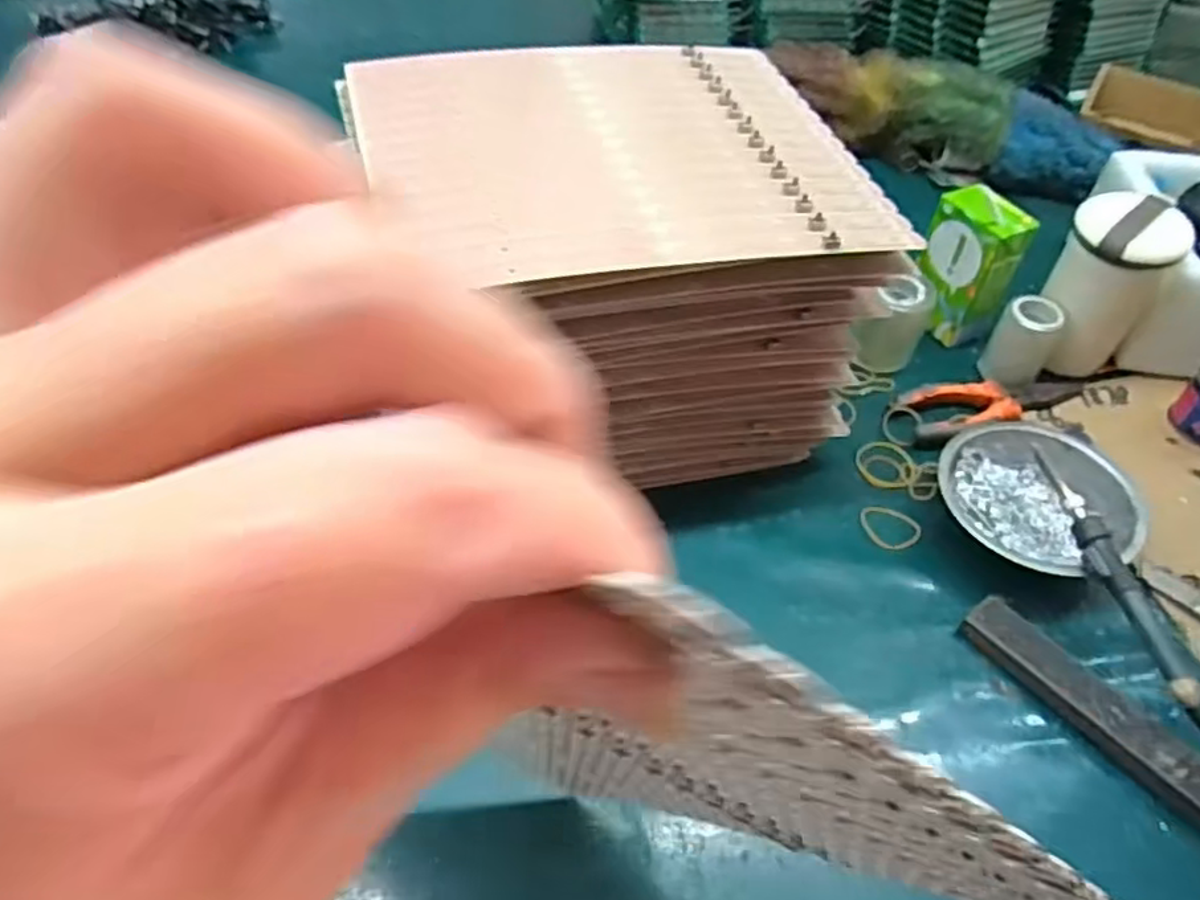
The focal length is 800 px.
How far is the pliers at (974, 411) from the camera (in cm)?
61.3
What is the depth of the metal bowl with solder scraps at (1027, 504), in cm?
53.8
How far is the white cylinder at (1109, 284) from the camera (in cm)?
60.3
